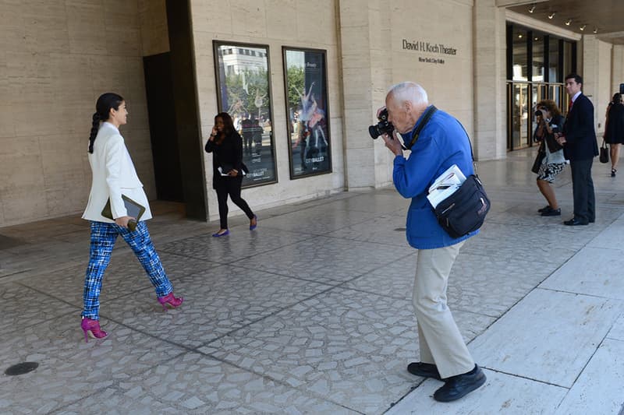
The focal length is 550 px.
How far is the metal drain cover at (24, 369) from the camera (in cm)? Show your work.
Endpoints: (4, 372), (38, 365)
True size ≈ 24.8 cm
Size in the image = √((38 − 4)² + (372 − 365)²) = 35 px
Depth = focal length × true size / size in the image = 550 × 24.8 / 35 = 389.7 cm
